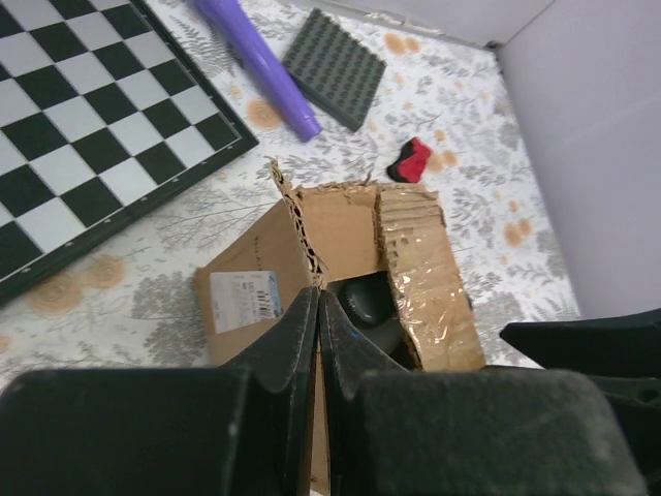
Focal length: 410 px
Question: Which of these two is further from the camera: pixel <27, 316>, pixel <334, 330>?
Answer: pixel <27, 316>

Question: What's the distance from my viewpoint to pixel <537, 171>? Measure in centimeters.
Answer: 74

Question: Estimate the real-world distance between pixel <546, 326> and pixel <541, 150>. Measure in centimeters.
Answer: 61

